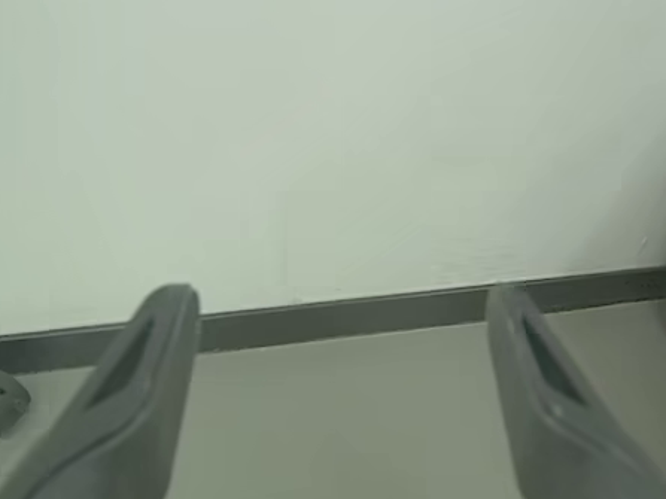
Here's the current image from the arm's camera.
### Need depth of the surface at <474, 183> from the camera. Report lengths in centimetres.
70.0 centimeters

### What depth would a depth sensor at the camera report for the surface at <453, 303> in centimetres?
78.7 centimeters

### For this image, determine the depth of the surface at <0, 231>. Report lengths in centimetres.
63.5 centimeters

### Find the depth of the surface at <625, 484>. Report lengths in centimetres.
8.8 centimeters

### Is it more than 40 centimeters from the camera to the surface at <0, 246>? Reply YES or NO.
YES

